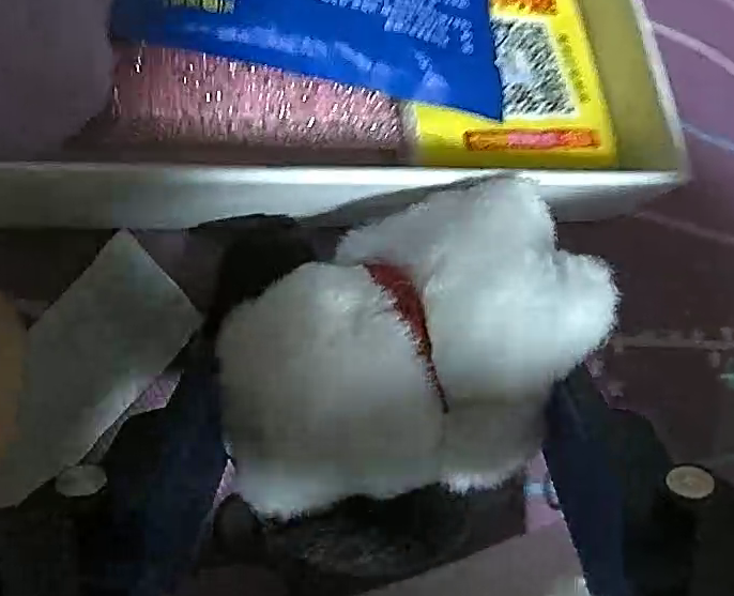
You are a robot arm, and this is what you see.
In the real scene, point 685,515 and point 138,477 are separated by 7.2cm, point to point.
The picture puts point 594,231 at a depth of 19.4cm.
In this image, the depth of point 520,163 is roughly 15.9cm.
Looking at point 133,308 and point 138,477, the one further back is point 133,308.
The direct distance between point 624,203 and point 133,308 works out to 13.1cm.
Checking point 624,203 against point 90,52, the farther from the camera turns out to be point 624,203.
